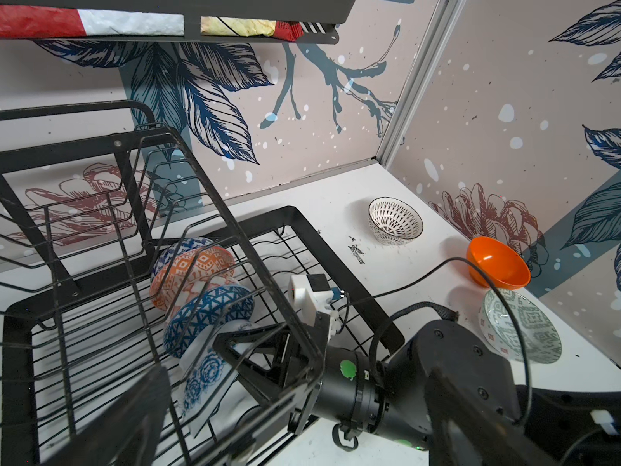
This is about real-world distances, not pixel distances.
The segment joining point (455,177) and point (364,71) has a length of 34 centimetres.
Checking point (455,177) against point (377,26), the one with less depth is point (377,26).
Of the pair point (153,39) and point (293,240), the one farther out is point (293,240).
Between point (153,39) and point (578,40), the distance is 65 centimetres.
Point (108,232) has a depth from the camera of 48 centimetres.
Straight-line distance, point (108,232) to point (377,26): 66 centimetres.
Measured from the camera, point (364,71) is 60 centimetres away.
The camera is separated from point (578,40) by 46 centimetres.
